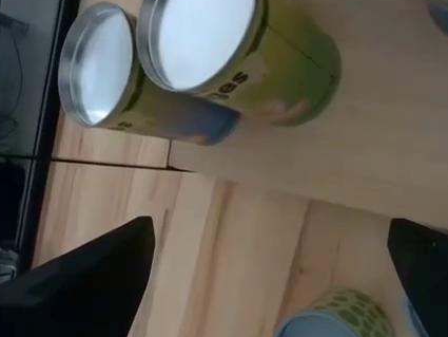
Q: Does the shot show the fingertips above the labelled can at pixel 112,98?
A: No.
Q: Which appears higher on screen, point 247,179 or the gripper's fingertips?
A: In the image, point 247,179 appears higher than the gripper's fingertips.
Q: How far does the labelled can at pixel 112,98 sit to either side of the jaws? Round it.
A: For the labelled can at pixel 112,98: 8 cm left.
